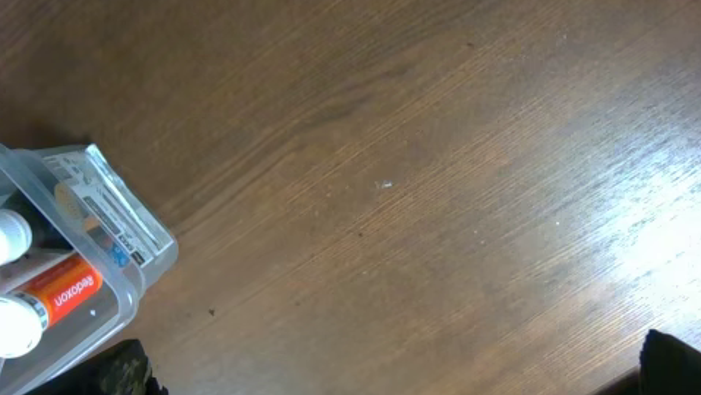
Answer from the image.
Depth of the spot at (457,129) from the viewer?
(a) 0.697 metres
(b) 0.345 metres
b
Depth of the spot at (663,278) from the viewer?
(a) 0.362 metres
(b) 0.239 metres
a
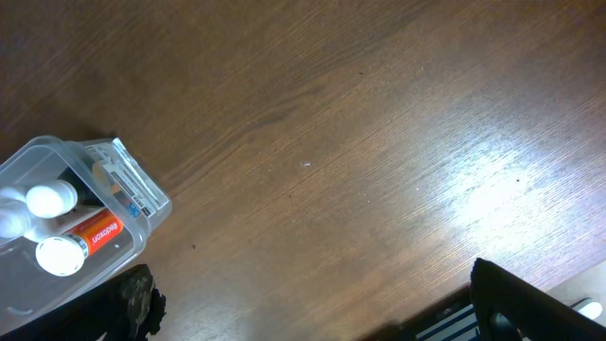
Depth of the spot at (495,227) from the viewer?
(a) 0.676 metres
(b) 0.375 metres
b
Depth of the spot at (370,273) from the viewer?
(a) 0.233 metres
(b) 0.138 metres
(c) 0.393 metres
c
